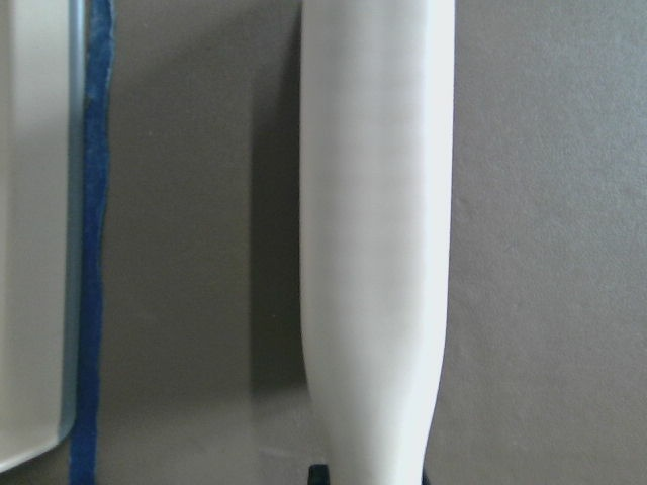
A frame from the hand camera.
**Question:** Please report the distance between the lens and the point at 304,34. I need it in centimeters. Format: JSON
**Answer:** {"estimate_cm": 12.8}

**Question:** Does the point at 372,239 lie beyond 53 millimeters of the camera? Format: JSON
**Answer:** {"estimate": true}

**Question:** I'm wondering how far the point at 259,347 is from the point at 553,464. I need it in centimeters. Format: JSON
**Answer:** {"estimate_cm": 12.5}

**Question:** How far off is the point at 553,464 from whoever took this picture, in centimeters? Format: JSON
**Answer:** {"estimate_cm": 18.4}

